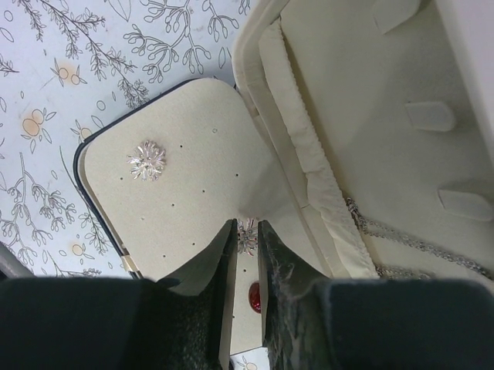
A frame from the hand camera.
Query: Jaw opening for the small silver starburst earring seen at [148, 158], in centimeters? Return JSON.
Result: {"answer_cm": 2.0}
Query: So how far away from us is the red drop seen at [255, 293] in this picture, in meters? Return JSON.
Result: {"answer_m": 0.169}
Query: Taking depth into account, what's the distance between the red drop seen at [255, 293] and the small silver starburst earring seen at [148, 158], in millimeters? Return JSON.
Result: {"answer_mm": 94}
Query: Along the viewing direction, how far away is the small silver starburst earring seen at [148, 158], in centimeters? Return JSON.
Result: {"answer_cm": 16.0}
